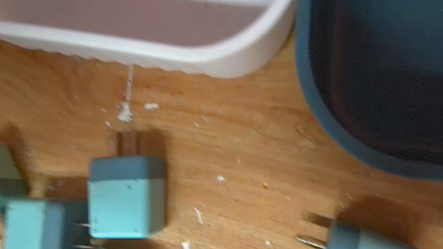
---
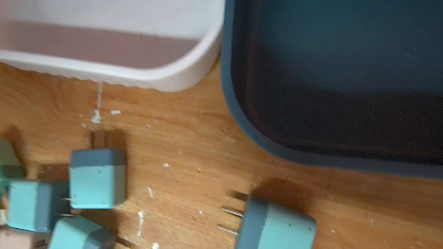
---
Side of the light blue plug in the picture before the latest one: left.
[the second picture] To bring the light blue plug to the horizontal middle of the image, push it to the right.
